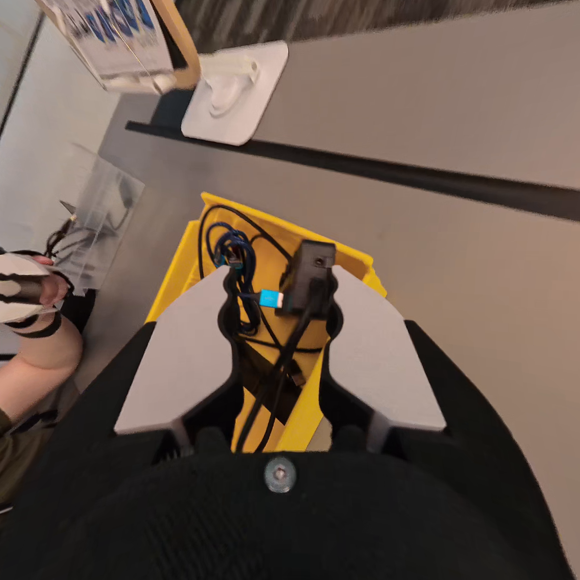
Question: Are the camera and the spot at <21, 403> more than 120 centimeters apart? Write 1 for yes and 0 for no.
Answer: 0

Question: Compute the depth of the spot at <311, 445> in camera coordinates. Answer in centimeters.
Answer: 28.4 centimeters.

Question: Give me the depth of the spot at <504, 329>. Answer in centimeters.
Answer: 21.8 centimeters.

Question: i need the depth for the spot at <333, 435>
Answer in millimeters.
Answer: 246 millimeters.

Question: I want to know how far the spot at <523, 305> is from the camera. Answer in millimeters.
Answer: 215 millimeters.

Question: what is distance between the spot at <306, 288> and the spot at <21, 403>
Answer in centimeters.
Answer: 68.8 centimeters.

